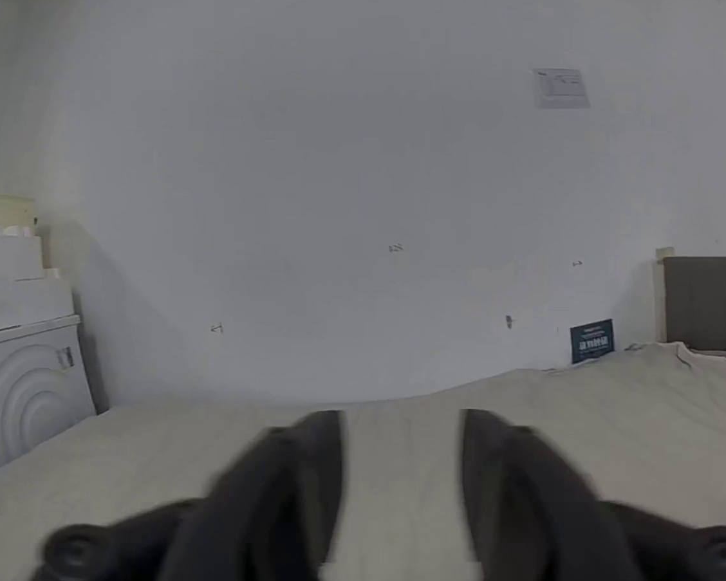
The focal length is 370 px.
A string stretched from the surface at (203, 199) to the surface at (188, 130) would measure 0.277 m.
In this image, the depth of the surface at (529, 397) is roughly 0.899 m.
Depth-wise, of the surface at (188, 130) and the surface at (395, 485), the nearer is the surface at (395, 485).
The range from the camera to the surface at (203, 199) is 1.189 m.
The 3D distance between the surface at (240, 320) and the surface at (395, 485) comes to 0.797 m.
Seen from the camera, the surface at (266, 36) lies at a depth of 1.114 m.
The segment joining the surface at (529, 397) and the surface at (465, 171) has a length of 0.727 m.
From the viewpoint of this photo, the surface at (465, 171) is 1.107 m away.
